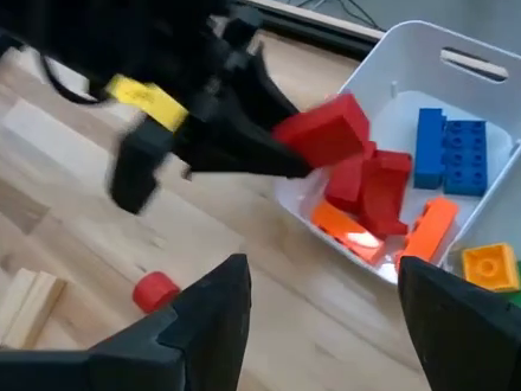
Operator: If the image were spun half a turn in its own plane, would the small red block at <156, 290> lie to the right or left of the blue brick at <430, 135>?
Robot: right
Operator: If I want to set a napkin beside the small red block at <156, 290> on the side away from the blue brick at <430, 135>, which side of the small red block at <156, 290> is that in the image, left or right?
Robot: left
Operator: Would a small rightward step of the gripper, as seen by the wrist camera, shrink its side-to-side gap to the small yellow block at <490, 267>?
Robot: yes
